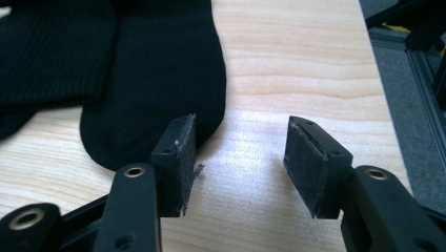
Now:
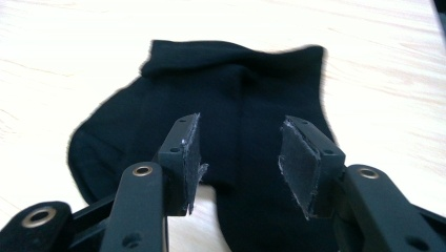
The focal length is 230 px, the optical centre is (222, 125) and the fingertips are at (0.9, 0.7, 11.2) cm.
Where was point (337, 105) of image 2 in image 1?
[231, 16]
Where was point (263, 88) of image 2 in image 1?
[148, 8]
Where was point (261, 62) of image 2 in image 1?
out of view
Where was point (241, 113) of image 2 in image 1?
[117, 33]
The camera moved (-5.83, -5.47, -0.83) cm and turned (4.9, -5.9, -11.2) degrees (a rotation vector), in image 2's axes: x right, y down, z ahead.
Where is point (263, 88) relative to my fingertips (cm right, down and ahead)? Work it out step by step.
In image 1: (148, 8)
Lens distortion: small
With the camera's turn undone = (148, 8) rotated by (-4.9, 5.9, 11.2) degrees = (196, 25)
Disparity in x = 196 − 263 = -67 px
Pixels from centre = 196 − 222 = -26 px
Depth = (focal length × move right − pixels from centre × move ahead) / disparity = (230 × (-5.83) − (-26) × (-0.83)) / (-67) = (-1340.9 − 21.58) / (-67) = -1362.48 / (-67) = 20.3 cm
Right of the camera = (x − centre x) × depth / focal length = (263 − 222) × 20.3 / 230 = 3.6 cm
Down from the camera = (y − centre y) × depth / focal length = (88 − 125) × 20.3 / 230 = -3.3 cm
From the fingertips = (right, down, depth) − fingertips = (3.6, -3.3, 20.3) − (0.9, 0.7, 11.2) = (2.7, -4.0, 9.1) cm
Is that point where the fingertips would close? no
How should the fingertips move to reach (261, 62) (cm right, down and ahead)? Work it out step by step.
In image 1: out of view, so can't triangulate
Depth ≈ 19.6 cm
Right of the camera = (x − centre x) × depth / focal length = (261 − 222) × 19.6 / 230 = 3.3 cm
Down from the camera = (y − centre y) × depth / focal length = (62 − 125) × 19.6 / 230 = -5.4 cm
From the fingertips = (right, down, depth) − fingertips = (3.3, -5.4, 19.6) − (0.9, 0.7, 11.2) = (2.4, -6.1, 8.4) cm
Is that point where the fingertips would close? no
